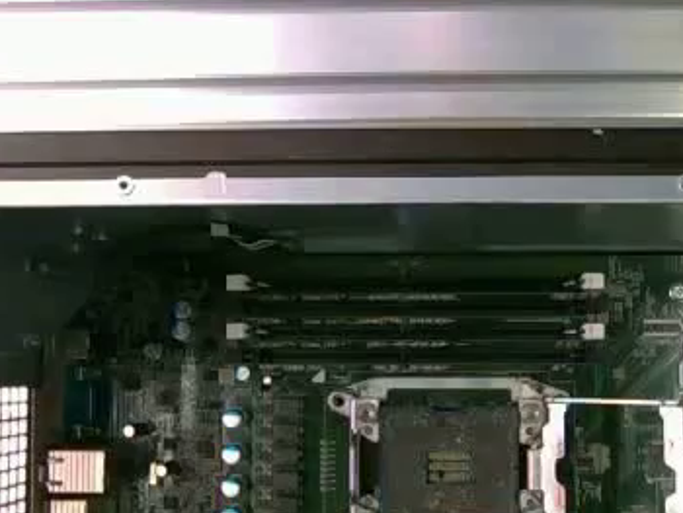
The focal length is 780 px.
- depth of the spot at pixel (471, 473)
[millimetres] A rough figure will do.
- The camera is 318 mm from the spot at pixel (471, 473).
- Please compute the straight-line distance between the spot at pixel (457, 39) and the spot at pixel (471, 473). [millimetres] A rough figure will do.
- ~200 mm
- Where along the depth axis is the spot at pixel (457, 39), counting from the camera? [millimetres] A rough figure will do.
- It's roughly 369 mm from the lens.
